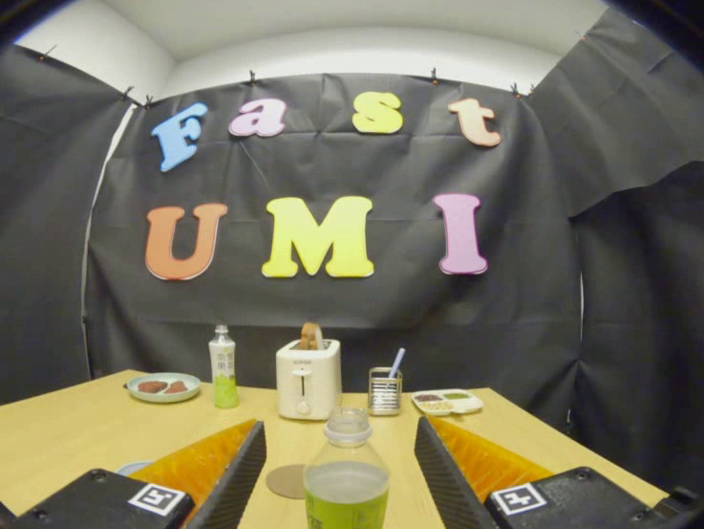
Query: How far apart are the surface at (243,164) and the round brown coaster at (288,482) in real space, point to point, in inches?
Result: about 42.0 in
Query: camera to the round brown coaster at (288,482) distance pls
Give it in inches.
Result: about 11.8 in
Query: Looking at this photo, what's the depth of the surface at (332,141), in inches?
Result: about 40.3 in
